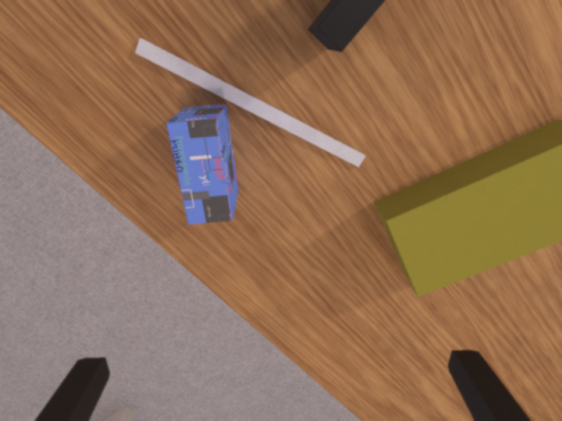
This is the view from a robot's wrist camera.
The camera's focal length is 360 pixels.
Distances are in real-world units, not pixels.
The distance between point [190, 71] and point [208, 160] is 4 in.
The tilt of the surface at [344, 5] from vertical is 90°.
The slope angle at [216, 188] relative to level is 0°.
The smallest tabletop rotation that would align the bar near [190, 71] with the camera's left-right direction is 27°.
